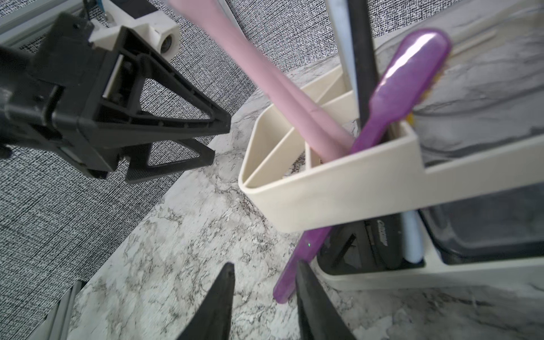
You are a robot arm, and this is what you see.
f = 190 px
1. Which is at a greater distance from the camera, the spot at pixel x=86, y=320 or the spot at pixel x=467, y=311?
the spot at pixel x=86, y=320
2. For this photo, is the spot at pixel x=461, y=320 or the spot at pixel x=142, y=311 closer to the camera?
the spot at pixel x=461, y=320
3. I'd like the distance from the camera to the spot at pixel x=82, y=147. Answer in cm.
10.6cm
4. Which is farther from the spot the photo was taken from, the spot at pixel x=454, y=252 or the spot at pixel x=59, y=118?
the spot at pixel x=454, y=252
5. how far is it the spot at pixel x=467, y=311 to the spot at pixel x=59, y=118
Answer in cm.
22.3cm
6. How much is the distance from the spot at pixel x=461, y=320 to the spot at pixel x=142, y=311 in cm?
32.2cm
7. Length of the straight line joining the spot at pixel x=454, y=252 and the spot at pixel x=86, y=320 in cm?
49.2cm
